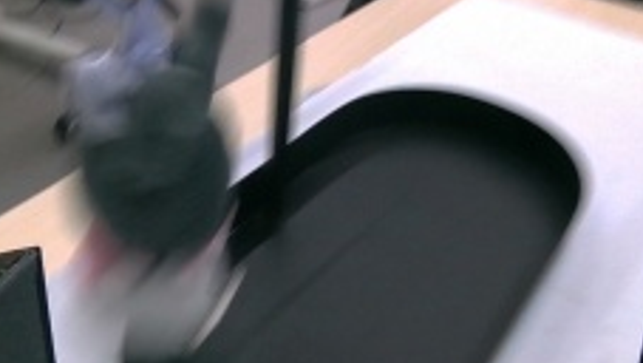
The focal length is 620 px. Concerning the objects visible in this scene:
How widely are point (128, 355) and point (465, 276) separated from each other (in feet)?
0.577

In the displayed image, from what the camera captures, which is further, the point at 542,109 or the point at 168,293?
the point at 542,109

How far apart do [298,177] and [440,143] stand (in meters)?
0.103

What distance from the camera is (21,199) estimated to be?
52.87 inches

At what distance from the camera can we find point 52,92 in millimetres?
1690

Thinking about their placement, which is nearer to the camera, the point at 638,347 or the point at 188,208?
the point at 188,208

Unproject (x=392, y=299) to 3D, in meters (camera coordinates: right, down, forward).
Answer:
(0.035, 0.060, 0.310)

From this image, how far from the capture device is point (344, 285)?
314 millimetres

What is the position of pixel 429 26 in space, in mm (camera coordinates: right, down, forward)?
(92, -132, 553)

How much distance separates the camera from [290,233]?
341 mm

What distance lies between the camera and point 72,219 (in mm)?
371

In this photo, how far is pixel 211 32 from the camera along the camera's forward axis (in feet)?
0.705

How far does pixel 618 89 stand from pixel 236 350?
1.190 ft

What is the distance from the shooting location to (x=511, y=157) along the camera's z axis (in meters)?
0.401

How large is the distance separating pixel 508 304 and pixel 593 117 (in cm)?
20.1

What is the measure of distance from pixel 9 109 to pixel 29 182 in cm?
33.6

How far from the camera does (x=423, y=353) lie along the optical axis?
0.285m

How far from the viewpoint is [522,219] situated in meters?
0.361

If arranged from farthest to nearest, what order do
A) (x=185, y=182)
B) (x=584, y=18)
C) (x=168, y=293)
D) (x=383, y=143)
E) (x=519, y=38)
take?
(x=584, y=18) → (x=519, y=38) → (x=383, y=143) → (x=168, y=293) → (x=185, y=182)

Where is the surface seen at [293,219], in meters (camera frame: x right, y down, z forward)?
(-0.017, 0.022, 0.350)

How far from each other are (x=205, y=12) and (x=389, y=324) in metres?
0.168

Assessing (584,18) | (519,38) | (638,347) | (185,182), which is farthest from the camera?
(584,18)

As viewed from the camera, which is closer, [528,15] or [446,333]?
[446,333]
